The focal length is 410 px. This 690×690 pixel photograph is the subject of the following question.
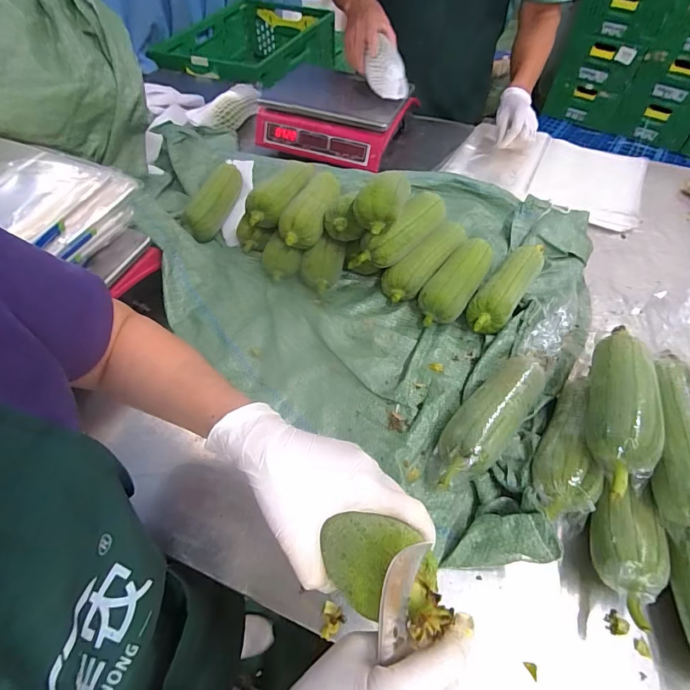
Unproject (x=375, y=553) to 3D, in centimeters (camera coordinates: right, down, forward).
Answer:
(1.8, 12.3, 24.0)

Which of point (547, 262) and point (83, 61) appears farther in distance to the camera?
point (547, 262)

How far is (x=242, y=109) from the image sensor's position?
95.5cm

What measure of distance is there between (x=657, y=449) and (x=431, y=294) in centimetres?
31.2

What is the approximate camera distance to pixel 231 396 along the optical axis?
0.323 meters

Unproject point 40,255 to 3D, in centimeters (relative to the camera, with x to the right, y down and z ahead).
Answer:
(-21.1, -6.2, 28.2)

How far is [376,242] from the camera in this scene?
58.2 centimetres

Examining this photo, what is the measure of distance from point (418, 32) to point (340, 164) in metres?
0.434

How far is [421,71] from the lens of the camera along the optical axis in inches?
41.20

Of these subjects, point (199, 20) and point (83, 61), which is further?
point (199, 20)

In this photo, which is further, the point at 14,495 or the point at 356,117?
the point at 356,117

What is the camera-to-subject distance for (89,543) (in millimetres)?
251

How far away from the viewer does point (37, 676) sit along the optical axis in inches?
7.82

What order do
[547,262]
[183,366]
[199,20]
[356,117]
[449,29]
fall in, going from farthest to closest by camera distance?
1. [199,20]
2. [449,29]
3. [356,117]
4. [547,262]
5. [183,366]

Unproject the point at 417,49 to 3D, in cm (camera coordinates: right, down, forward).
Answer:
(17.9, -73.4, 101.0)

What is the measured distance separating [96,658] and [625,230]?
3.142 feet

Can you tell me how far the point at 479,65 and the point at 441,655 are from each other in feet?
3.987

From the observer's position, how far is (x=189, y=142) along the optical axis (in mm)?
840

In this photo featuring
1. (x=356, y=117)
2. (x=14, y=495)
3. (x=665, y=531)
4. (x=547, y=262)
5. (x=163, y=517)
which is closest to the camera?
(x=14, y=495)

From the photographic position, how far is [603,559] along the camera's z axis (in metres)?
0.395

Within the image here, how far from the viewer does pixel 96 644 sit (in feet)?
0.845

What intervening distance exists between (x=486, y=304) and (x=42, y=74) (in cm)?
65.1

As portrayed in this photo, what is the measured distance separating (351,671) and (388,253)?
48.4 centimetres
